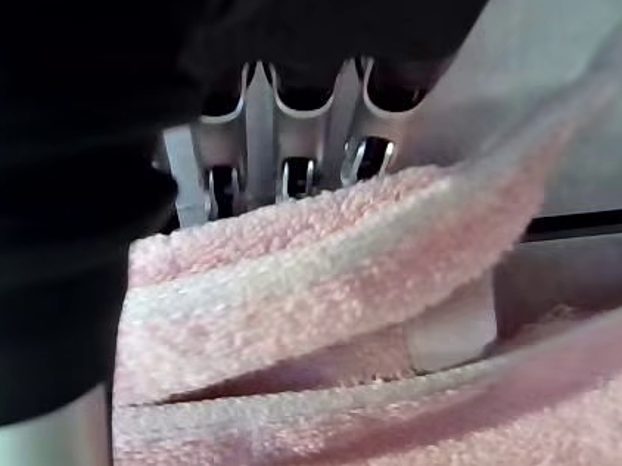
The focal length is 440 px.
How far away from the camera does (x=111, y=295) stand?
6.0 cm

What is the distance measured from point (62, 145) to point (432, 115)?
0.14m

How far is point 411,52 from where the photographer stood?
0.279ft

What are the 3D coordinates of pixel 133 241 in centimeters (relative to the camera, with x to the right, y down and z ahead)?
(-2.4, 0.1, 5.9)

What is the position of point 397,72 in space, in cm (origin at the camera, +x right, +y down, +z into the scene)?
(1.8, -3.4, 10.7)

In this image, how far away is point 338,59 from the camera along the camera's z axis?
0.266 ft

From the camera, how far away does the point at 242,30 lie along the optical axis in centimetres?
6.8

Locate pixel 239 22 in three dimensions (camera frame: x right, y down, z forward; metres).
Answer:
(-0.010, -0.029, 0.066)

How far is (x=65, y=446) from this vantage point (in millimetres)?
58

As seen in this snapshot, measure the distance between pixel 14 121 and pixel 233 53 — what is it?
36 millimetres

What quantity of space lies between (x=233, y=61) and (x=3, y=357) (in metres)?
0.05

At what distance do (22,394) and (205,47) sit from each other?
0.05 metres

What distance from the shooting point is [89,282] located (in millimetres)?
56

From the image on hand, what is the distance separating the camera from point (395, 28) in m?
0.08

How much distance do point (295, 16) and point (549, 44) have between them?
0.448ft

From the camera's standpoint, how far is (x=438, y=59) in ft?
0.29

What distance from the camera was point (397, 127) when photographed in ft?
0.40
